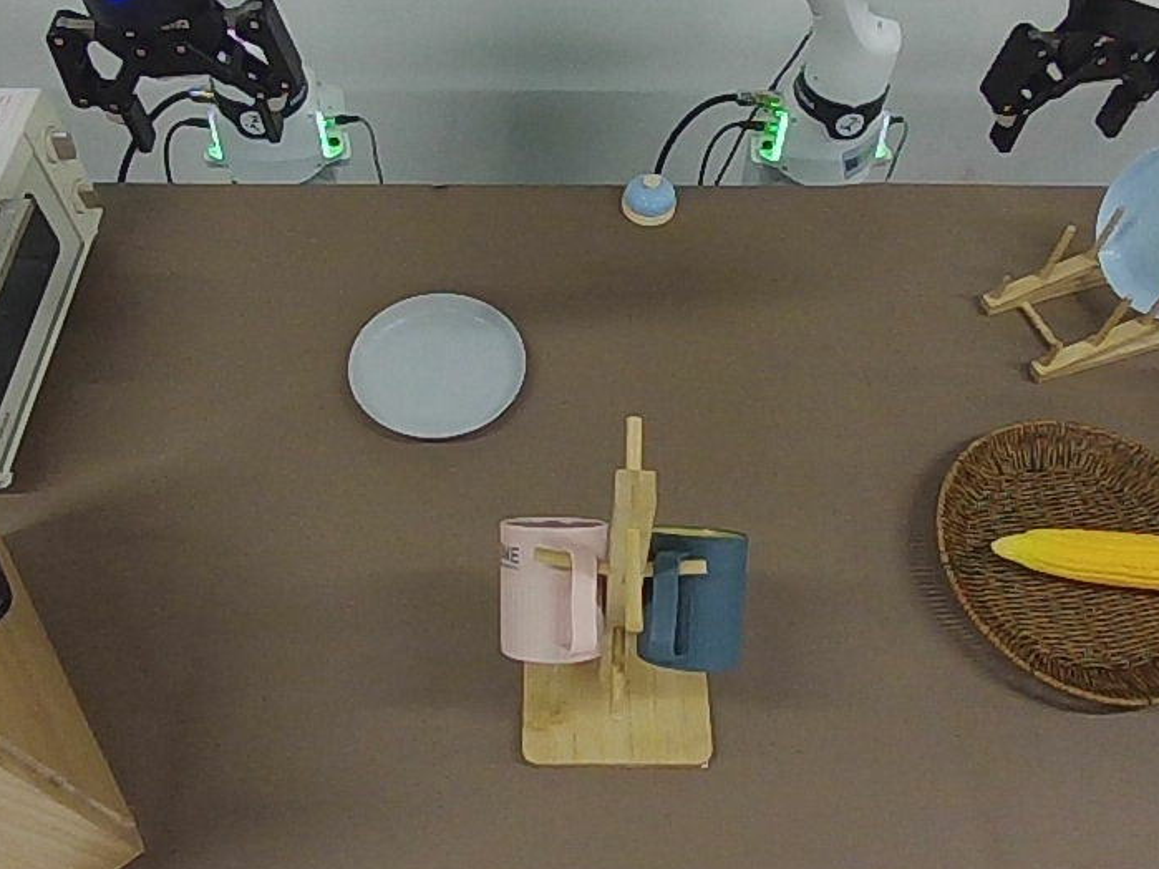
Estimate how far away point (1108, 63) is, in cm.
71.4
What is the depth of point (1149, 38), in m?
0.67
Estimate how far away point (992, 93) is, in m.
0.73
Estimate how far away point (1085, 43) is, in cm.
69.3
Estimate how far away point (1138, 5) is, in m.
0.65
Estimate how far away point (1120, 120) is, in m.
0.77
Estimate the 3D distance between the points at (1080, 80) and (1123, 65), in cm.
3.7
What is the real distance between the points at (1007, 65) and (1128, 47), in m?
0.08
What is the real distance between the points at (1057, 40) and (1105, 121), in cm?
12.9
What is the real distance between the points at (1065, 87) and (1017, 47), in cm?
4.9
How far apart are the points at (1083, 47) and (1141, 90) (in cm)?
8.5
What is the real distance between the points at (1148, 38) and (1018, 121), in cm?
9.9
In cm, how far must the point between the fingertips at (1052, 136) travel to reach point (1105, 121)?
4.4
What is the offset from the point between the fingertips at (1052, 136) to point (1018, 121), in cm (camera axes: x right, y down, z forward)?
-4.4, -0.2, -4.1
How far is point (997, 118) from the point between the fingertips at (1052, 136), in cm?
6.2
